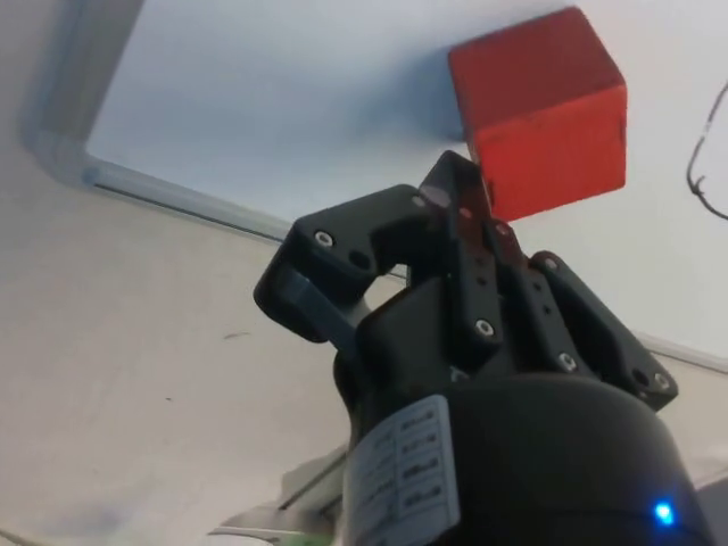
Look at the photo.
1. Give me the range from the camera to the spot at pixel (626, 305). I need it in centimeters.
Approx. 41.9 centimeters
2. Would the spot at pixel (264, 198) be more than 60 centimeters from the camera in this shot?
No
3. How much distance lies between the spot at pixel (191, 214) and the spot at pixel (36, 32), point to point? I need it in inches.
Approx. 3.8 inches
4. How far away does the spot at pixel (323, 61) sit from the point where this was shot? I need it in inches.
Approx. 10.3 inches
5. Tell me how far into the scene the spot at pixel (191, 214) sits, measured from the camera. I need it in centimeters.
Approx. 31.3 centimeters
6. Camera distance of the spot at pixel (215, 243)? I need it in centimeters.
Approx. 33.8 centimeters
